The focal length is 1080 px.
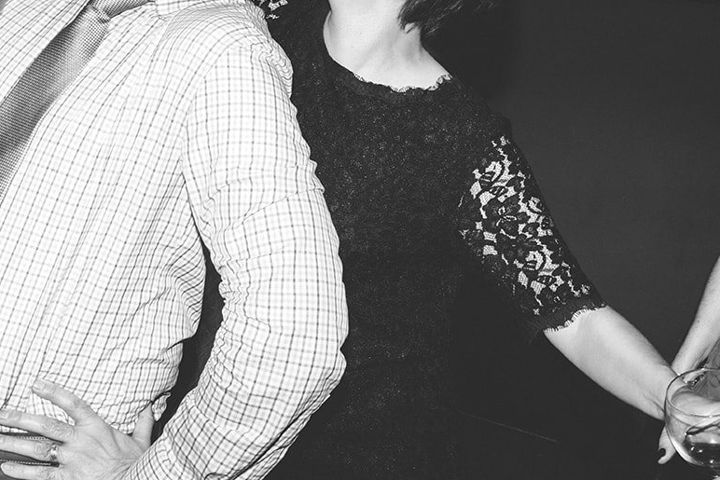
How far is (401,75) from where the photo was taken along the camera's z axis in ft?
6.62

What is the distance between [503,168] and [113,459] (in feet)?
2.82

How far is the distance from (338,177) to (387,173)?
3.4 inches

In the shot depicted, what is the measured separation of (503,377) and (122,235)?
300 cm

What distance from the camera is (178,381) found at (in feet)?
8.74

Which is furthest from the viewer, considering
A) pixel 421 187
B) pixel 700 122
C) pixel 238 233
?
pixel 700 122

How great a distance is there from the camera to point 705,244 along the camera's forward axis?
4076mm

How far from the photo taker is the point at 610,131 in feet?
13.4

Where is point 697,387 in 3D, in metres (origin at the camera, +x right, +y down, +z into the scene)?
(0.47, 0.20, 1.63)

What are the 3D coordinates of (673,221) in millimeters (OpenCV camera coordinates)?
(1114, -75, 4089)

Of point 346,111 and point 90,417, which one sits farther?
point 346,111

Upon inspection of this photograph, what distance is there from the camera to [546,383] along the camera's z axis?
422 cm

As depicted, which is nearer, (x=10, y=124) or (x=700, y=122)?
(x=10, y=124)

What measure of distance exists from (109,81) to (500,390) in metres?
3.05

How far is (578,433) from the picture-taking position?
4189 millimetres

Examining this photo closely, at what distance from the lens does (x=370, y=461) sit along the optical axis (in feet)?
6.54

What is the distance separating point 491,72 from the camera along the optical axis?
13.6 ft

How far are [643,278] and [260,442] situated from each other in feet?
9.88

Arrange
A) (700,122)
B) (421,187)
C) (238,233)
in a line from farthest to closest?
(700,122)
(421,187)
(238,233)

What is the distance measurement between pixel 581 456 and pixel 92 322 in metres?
3.01

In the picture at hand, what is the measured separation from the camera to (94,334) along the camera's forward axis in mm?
1461

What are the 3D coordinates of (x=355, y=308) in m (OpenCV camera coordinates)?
(-0.01, 0.12, 1.96)

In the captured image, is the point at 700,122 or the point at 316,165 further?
the point at 700,122
